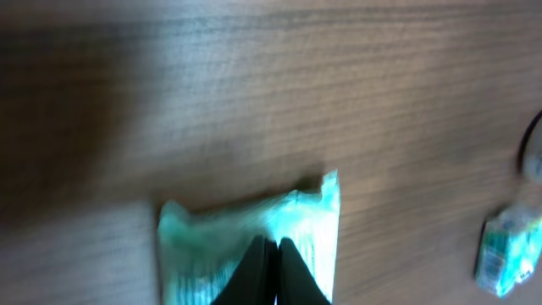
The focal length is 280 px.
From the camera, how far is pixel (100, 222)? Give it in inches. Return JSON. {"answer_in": 4}
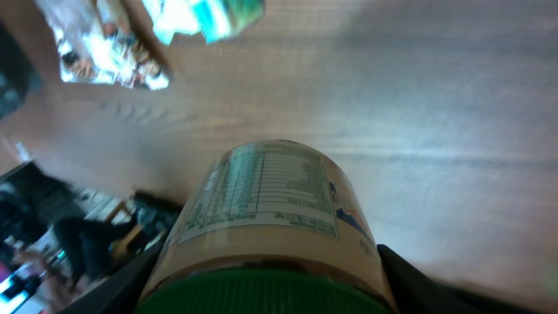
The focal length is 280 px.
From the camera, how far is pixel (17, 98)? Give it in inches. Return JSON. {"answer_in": 17}
